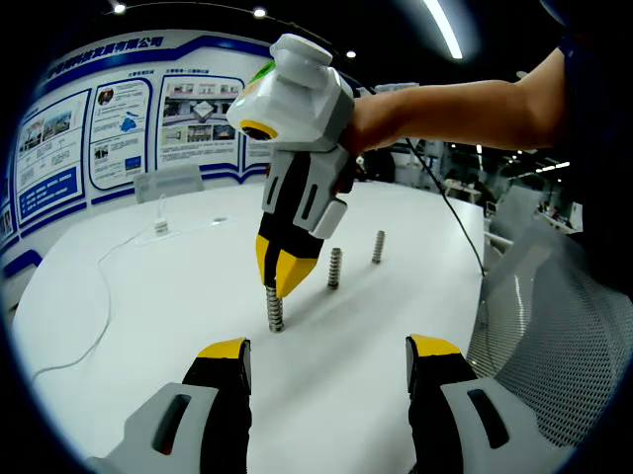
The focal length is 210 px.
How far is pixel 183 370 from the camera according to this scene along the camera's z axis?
136 millimetres

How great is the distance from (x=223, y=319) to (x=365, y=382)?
0.546 ft

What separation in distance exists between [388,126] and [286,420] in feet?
0.83

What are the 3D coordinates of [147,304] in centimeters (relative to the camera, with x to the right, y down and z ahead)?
(-23.6, 8.4, 19.9)

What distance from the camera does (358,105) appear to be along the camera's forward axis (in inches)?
5.81

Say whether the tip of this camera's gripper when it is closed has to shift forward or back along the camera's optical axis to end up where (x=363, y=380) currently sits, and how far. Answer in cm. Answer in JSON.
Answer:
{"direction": "forward", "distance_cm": 4.1}

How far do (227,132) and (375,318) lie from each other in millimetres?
2373

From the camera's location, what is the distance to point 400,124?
0.518 ft

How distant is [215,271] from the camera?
0.30 m

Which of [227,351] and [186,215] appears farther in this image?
[186,215]

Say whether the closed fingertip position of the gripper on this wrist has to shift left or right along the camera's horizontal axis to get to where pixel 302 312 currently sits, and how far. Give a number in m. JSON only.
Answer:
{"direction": "left", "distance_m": 0.028}

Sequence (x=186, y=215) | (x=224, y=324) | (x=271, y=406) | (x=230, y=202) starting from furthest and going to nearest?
(x=230, y=202)
(x=186, y=215)
(x=224, y=324)
(x=271, y=406)

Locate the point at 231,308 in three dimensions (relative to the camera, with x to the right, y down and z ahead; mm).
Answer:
(-111, 80, 229)

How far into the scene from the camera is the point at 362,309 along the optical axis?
0.25 meters

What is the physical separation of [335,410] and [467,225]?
80.5cm

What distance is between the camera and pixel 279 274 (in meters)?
0.17

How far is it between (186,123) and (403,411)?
7.846ft

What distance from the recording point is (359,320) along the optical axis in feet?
0.76

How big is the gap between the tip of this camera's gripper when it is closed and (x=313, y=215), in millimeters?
85

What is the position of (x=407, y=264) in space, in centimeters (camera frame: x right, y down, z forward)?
(15.9, 4.0, 36.9)

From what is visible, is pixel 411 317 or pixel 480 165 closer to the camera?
pixel 411 317

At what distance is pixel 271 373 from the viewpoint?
157 millimetres

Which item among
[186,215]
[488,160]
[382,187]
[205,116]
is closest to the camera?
[186,215]

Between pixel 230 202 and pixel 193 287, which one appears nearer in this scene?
pixel 193 287

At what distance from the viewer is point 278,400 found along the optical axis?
0.435 feet

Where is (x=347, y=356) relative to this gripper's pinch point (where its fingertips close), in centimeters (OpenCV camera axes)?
(2.0, 5.3, 6.6)

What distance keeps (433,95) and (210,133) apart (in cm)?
229.3
